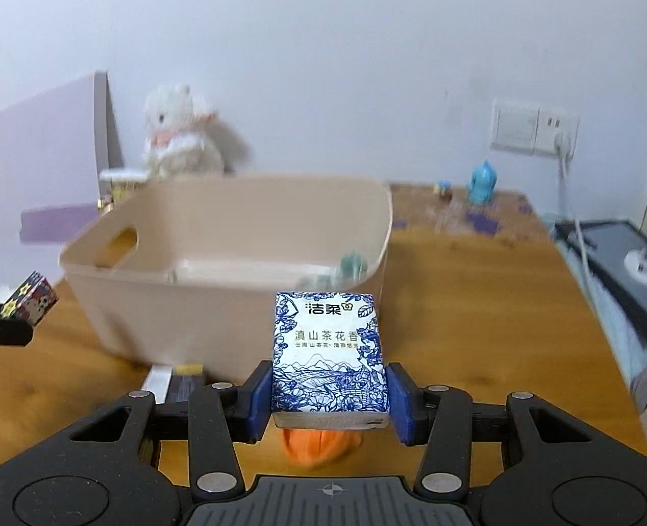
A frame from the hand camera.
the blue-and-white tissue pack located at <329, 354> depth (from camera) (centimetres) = 13.9
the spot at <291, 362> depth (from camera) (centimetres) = 13.5
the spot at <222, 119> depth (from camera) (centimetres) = 71.0
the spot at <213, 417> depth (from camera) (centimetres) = 7.9
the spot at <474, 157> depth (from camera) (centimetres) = 66.3
